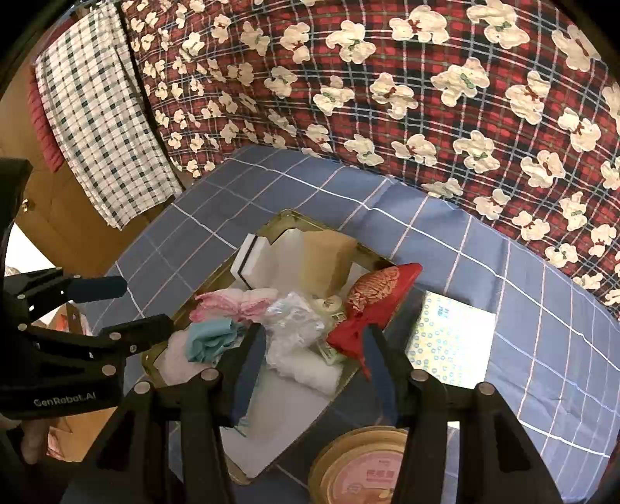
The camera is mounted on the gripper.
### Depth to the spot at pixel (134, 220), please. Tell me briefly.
Relative to the camera, the spot at pixel (134, 220) sits at a depth of 834mm.

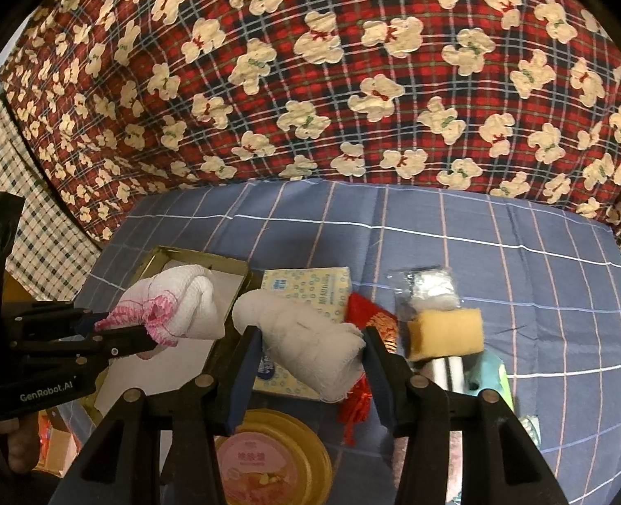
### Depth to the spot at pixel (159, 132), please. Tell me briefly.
Relative to the camera, the spot at pixel (159, 132) sits at a depth of 372mm.

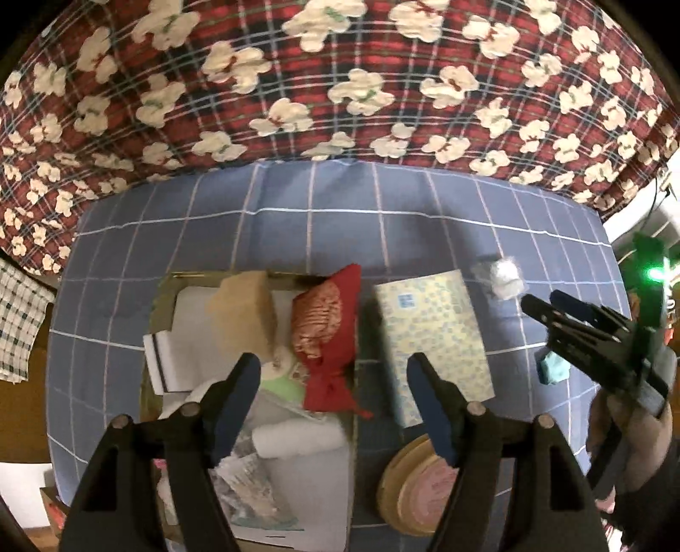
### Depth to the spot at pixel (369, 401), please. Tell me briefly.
Relative to the camera, the spot at pixel (369, 401) sits at a depth of 235mm.

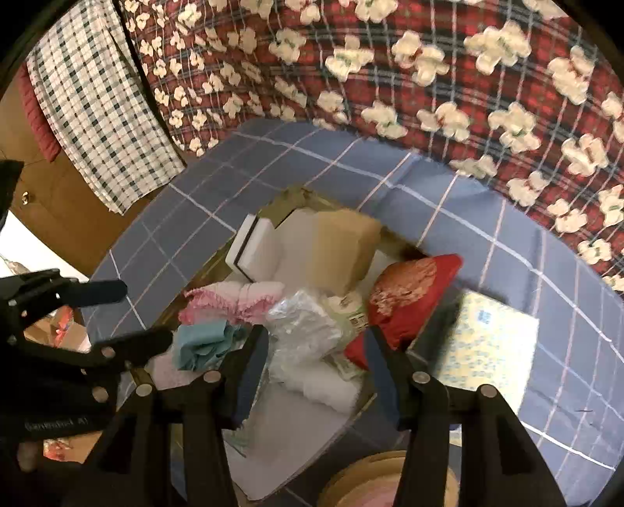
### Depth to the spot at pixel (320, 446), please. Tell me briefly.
Relative to the camera, the spot at pixel (320, 446) sits at a depth of 168mm.

